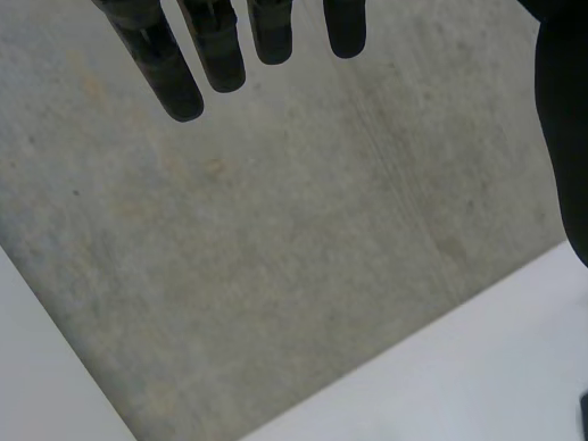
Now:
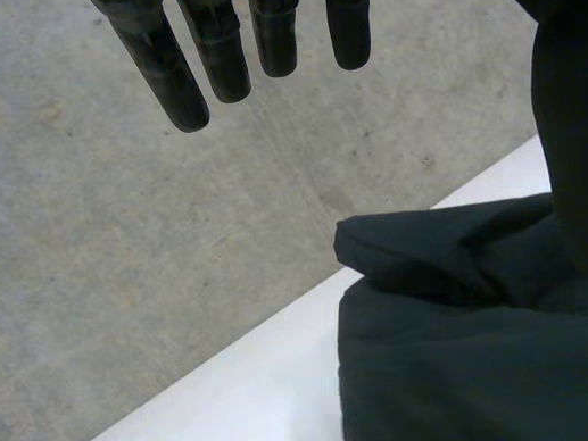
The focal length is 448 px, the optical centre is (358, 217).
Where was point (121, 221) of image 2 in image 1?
[266, 261]
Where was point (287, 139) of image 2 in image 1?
[411, 190]
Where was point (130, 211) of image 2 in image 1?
[273, 253]
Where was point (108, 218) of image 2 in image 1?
[256, 258]
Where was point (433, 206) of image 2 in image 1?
[541, 255]
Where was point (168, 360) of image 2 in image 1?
[297, 382]
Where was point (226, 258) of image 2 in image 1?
[351, 297]
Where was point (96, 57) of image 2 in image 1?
[254, 117]
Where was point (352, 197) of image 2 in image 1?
[465, 245]
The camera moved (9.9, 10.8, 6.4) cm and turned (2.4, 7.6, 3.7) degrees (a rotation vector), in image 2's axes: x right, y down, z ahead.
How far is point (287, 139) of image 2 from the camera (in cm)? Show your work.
Match in image 1: (411, 190)
Lens distortion: small
Corrected for the turn = (411, 190) rotated by (-2.4, -7.6, -3.7) degrees = (350, 208)
Shift in y = 208 − 139 = 69 px
Pixels from centre = 208 − 217 = -9 px
Depth = (focal length × move down − pixels from centre × move ahead) / shift = (448 × 10.8 − (-9) × 6.4) / 69 = (4838.4 − (-57.6)) / 69 = 4896 / 69 = 71.0 cm
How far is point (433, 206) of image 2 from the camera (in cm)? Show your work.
Match in image 1: (541, 255)
Lens distortion: small
Corrected for the turn = (541, 255) rotated by (-2.4, -7.6, -3.7) degrees = (478, 262)
Shift in y = 262 − 206 = 56 px
Pixels from centre = 262 − 217 = 45 px
Depth = (focal length × move down − pixels from centre × move ahead) / shift = (448 × 10.8 − 45 × 6.4) / 56 = (4838.4 − 288) / 56 = 4550.4 / 56 = 81.3 cm
